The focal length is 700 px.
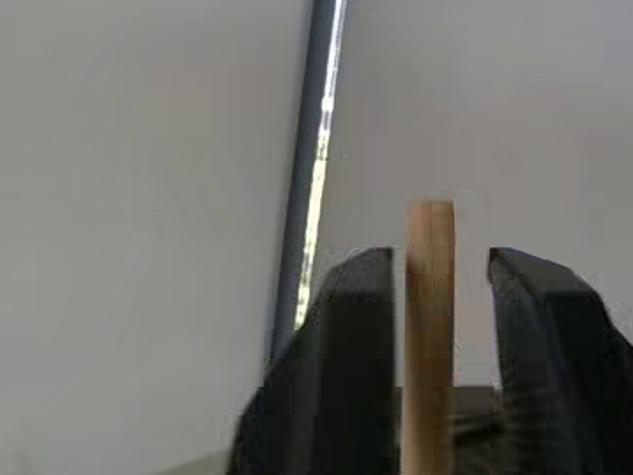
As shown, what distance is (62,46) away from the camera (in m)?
0.658

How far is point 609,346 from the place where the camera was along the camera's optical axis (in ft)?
0.224

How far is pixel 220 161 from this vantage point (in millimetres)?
786

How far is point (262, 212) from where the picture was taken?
0.824m

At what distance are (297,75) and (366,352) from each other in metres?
0.765

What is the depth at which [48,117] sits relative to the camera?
0.664m

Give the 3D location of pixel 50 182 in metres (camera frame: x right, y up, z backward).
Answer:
(-0.249, 0.052, -0.679)

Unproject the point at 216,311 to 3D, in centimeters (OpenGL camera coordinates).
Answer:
(-11.3, -8.4, -81.8)

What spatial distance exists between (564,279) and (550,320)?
0.041 ft

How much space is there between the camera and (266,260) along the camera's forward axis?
0.840m

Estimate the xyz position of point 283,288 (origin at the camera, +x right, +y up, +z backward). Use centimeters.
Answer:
(-3.9, -6.1, -85.6)

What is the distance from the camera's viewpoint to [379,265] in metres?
0.091

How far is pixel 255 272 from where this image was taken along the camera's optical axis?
836mm

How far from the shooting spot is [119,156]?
2.350 ft
